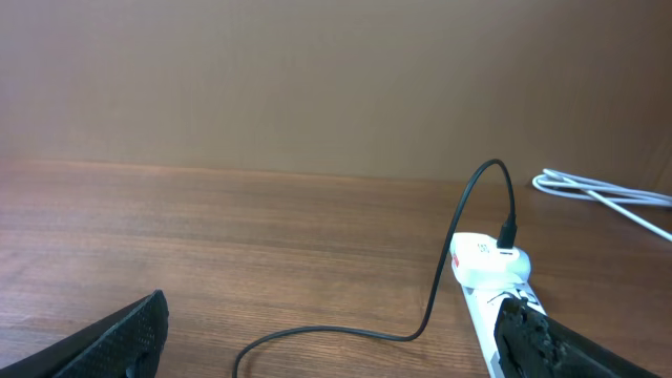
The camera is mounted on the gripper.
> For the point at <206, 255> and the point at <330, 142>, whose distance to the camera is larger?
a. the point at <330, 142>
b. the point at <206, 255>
a.
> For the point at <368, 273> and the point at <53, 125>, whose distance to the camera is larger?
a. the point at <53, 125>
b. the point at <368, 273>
a.
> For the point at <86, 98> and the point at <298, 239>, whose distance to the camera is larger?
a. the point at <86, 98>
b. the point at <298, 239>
a.
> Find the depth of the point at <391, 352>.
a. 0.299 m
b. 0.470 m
a.
